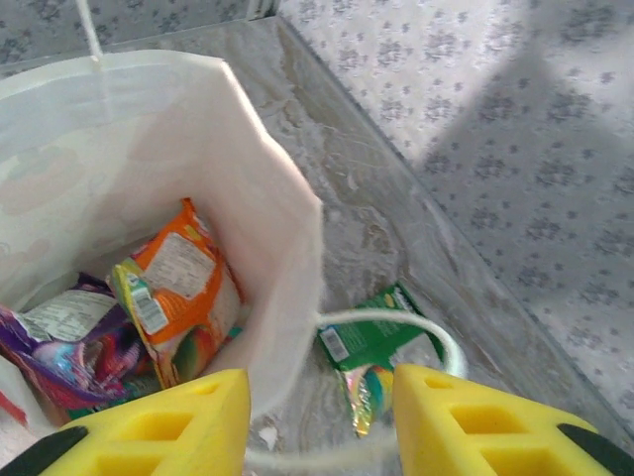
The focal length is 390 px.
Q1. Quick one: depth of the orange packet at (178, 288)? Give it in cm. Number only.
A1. 31.7

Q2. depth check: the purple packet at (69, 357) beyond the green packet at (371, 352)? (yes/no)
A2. no

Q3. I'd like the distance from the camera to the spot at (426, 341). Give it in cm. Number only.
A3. 47.4

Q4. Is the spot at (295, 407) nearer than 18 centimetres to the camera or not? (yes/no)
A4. no

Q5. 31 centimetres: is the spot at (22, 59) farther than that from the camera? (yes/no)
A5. yes

